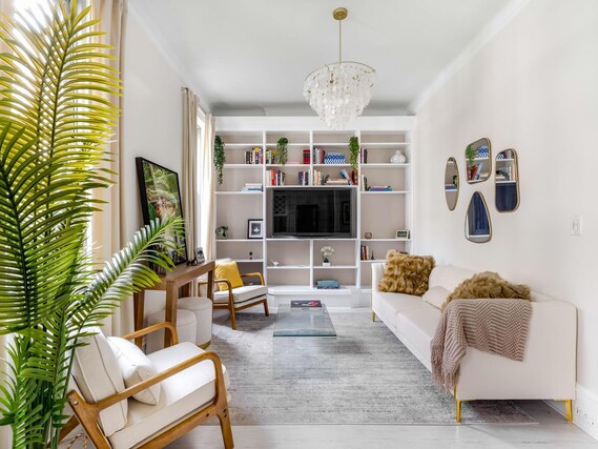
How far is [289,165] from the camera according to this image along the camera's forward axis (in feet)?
16.4

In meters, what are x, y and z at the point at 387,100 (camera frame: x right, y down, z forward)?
(1.29, -1.81, 4.88)

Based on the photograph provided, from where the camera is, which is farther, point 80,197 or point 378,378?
point 378,378

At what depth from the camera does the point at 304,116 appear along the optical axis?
16.8 ft

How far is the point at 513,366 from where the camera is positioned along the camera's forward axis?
82.3 inches

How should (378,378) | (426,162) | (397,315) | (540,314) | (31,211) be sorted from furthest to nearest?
(426,162)
(397,315)
(378,378)
(540,314)
(31,211)

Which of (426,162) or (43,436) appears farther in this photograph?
(426,162)

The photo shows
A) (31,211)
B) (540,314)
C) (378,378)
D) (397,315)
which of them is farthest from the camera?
(397,315)

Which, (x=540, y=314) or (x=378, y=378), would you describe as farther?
(x=378, y=378)

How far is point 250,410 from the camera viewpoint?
227 centimetres

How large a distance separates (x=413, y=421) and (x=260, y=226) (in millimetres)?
3557

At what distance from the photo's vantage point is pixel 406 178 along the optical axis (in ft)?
17.2

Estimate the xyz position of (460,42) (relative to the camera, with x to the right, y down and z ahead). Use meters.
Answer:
(1.59, -1.78, 3.27)

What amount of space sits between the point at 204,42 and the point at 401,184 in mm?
3455

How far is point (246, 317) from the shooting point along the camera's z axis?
440 centimetres

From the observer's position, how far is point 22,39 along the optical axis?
1.82 m

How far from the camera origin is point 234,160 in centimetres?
529

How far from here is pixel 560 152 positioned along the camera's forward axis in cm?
223

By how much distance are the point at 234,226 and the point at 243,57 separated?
8.31 ft

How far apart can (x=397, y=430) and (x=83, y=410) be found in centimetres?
171

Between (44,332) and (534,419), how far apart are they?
2.71 metres

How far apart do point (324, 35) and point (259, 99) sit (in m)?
1.89

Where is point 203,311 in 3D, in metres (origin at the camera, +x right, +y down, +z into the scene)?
(-0.90, 0.82, 3.18)
